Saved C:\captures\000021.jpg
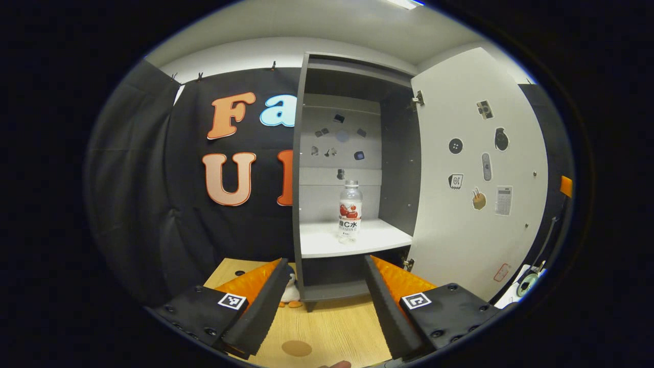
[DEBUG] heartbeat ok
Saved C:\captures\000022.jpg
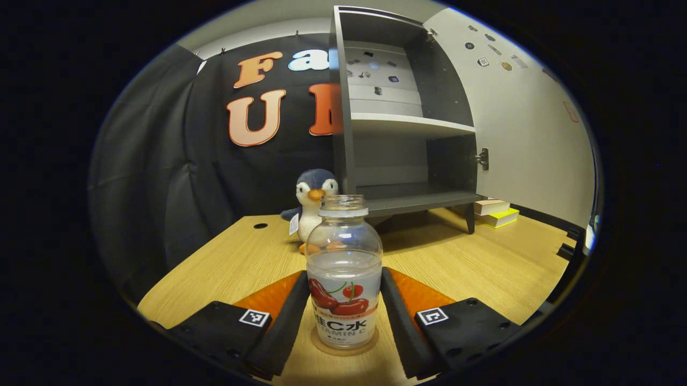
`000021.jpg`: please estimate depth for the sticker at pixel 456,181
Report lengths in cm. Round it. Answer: 29 cm
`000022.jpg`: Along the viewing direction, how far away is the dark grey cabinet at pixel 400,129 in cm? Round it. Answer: 38 cm
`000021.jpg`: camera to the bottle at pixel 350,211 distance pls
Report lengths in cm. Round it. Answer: 44 cm
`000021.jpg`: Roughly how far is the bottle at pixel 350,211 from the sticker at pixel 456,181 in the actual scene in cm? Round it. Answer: 29 cm
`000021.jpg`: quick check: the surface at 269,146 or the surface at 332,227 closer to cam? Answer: the surface at 332,227
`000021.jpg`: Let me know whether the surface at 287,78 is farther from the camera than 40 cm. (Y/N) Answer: Y
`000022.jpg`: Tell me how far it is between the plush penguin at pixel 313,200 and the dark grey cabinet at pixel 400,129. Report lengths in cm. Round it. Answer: 29 cm
